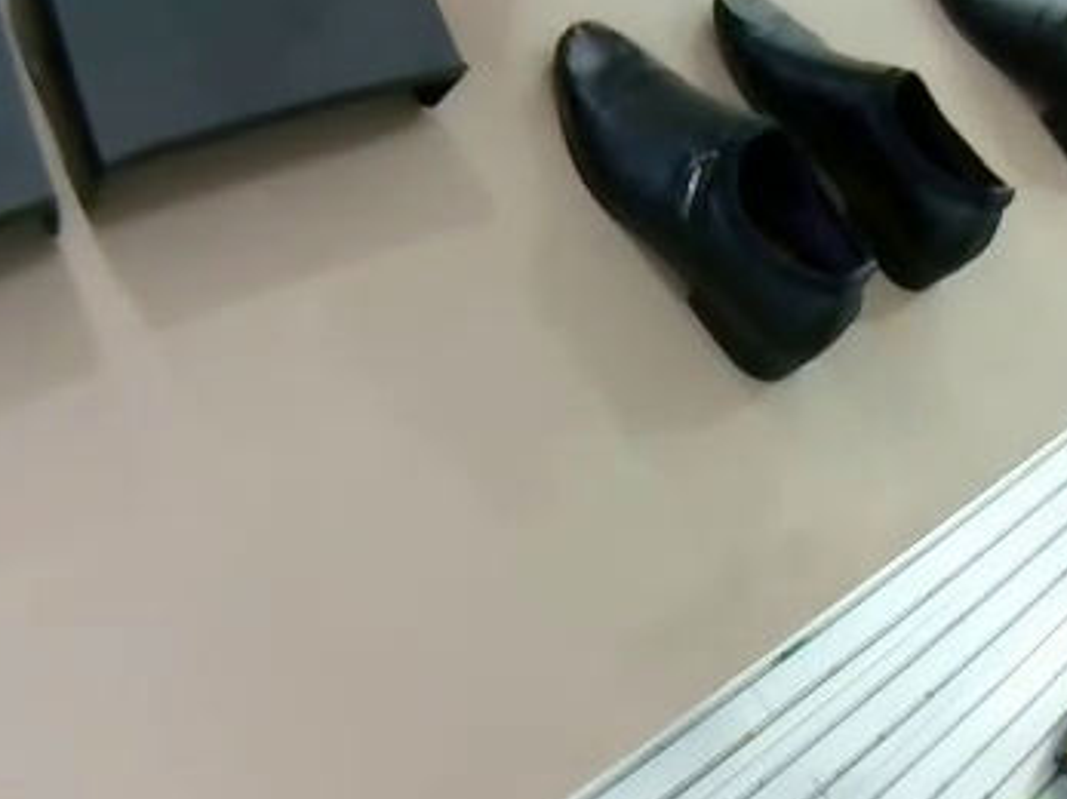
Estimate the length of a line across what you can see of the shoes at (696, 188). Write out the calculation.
Actual span ≈ 10.6 cm
Opposite edges: (637, 238), (774, 124)
Span in pixels = sqrt((774 - 637)^2 + (238 - 124)^2) = 178 px
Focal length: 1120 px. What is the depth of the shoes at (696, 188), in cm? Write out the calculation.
Depth = focal length * actual span / span in pixels = 1120 * 10.6 / 178 = 66.7 cm
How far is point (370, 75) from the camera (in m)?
0.548
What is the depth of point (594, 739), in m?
0.547
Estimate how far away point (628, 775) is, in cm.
69.4
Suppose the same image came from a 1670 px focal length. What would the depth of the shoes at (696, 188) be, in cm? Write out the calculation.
Depth = focal length * actual span / span in pixels = 1670 * 10.6 / 178 = 99.4 cm
